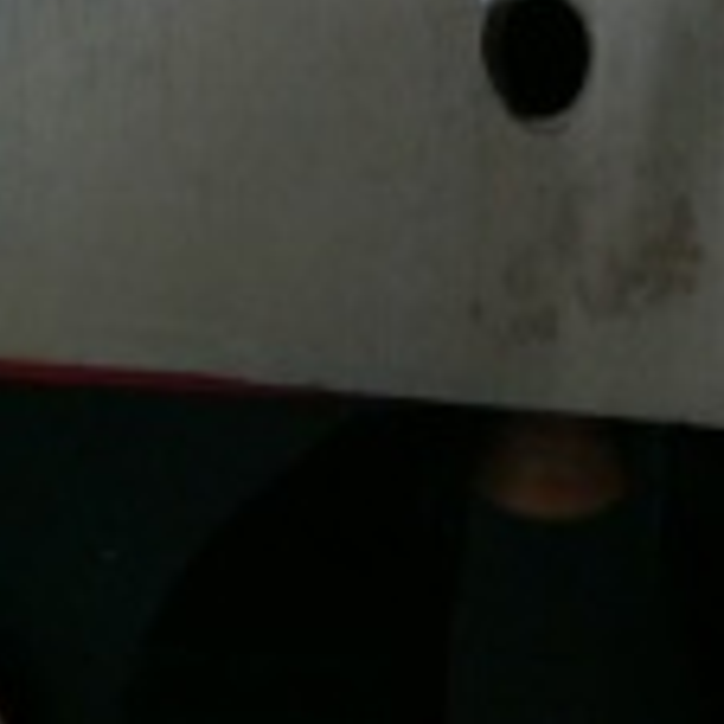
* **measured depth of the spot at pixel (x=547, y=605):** 200 mm
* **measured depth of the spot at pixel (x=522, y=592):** 201 mm
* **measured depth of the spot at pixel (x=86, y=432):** 210 mm
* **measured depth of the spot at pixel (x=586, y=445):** 124 mm
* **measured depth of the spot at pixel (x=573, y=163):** 80 mm
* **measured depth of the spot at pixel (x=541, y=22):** 80 mm
